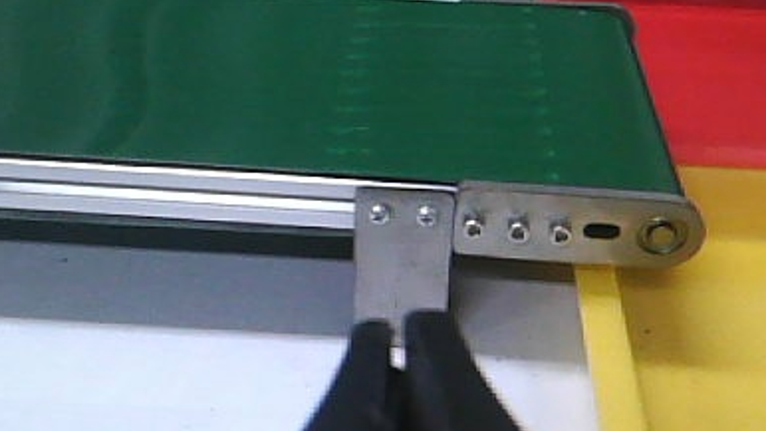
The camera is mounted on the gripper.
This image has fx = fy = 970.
The gripper's remaining advance to be level with the green conveyor belt at pixel x=201, y=80 is 26.1 centimeters.
In this image, the green conveyor belt at pixel x=201, y=80 sits on the gripper's left.
